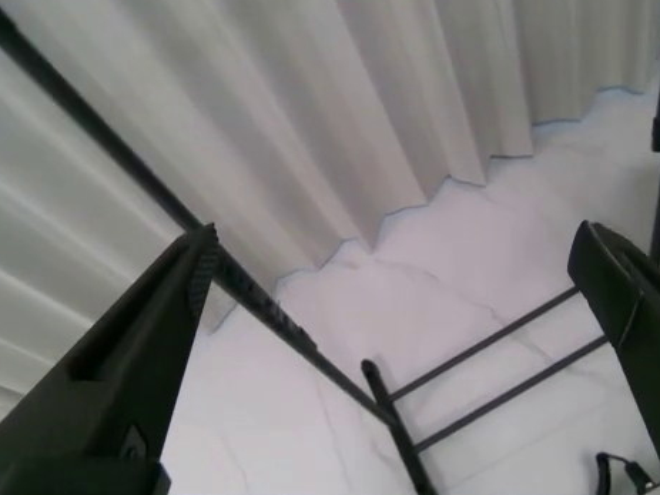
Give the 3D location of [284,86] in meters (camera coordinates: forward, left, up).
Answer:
(1.124, 0.107, 0.387)

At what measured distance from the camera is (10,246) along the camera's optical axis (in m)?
1.154

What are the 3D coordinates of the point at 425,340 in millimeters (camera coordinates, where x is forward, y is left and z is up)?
(1224, -256, -247)

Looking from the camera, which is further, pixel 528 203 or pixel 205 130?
pixel 528 203

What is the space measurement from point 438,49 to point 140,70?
2.266 ft

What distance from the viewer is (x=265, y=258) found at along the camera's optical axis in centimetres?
148.7

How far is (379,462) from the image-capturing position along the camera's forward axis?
1.090 metres

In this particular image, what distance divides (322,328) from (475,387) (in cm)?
48.2

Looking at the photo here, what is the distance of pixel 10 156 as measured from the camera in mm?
1037

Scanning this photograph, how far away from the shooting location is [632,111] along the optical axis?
138.6 centimetres

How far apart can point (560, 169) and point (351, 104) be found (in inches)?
26.86

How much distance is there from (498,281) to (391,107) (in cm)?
55.0

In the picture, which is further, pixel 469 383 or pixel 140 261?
pixel 140 261

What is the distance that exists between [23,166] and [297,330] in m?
0.762

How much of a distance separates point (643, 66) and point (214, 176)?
1.321 metres

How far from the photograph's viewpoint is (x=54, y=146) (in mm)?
1055

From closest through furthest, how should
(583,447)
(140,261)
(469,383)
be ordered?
(583,447) → (469,383) → (140,261)

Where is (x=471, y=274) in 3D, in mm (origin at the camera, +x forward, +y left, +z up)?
(1285, -398, -76)

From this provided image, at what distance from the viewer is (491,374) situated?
1.094 m

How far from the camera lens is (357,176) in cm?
137.8

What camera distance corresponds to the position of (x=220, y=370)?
146.0cm

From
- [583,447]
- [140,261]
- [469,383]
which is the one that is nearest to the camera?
[583,447]
